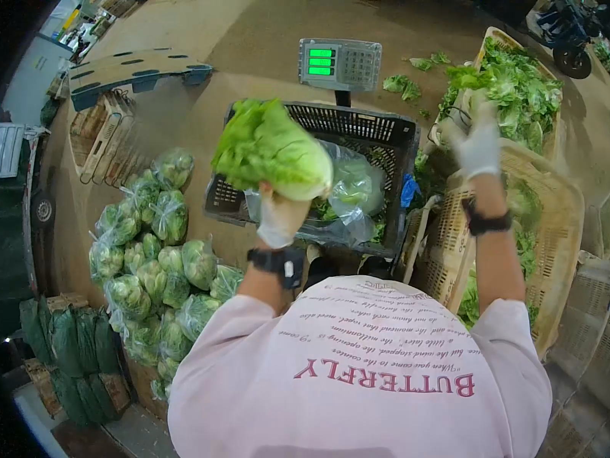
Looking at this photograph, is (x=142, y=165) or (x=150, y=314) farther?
(x=142, y=165)

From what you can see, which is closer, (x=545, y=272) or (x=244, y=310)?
(x=244, y=310)

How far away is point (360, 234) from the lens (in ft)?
1.75

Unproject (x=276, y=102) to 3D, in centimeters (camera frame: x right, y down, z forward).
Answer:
(-4.5, -18.1, 30.1)

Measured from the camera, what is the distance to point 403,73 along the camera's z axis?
1.23 meters

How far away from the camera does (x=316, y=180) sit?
32.8cm

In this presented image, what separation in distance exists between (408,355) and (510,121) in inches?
32.15

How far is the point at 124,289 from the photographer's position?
104.4 cm

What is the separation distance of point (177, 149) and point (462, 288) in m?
1.77

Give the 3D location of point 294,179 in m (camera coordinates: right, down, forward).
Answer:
(-0.015, -0.067, 0.316)

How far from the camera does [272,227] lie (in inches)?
14.55

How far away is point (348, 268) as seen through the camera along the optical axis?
4.089ft

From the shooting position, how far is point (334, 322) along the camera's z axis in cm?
24.4

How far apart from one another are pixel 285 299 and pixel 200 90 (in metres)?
1.86

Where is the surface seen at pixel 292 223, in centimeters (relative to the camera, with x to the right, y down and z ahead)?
(-2.0, -0.8, 38.9)

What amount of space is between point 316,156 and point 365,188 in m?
0.23

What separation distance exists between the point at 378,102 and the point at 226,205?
1.14 metres

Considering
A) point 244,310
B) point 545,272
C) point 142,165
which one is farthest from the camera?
point 142,165

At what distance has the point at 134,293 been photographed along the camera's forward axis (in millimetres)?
1081

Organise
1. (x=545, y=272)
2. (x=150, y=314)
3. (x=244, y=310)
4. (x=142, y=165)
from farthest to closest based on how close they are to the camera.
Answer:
(x=142, y=165) > (x=150, y=314) > (x=545, y=272) > (x=244, y=310)

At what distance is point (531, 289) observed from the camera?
1.740ft

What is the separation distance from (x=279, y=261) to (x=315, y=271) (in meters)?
0.90
